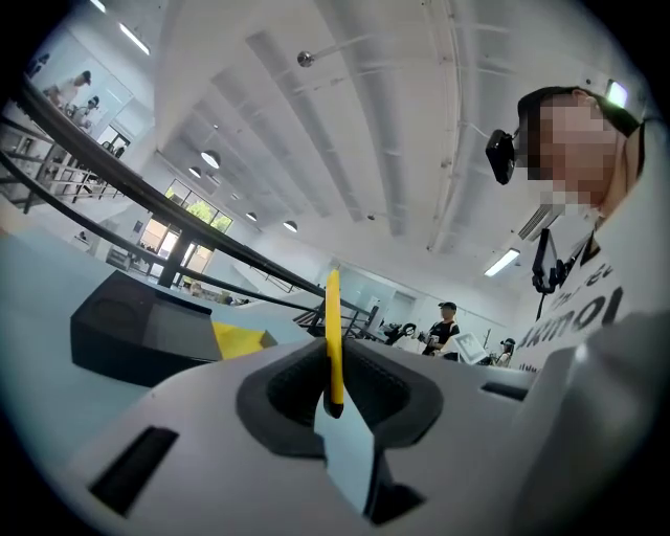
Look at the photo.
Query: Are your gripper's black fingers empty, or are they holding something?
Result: Holding something yellow
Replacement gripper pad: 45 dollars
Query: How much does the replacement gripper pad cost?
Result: The replacement gripper pad costs 45 dollars.
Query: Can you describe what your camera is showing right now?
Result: My black gripper fingers are around a thin yellow object in a bright indoor workspace, with a person in a dark cap at the right and other people in the background.
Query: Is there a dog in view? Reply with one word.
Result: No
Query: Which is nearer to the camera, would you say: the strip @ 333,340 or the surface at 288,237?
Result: the strip @ 333,340
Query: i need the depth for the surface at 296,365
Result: approx. 0.07 m
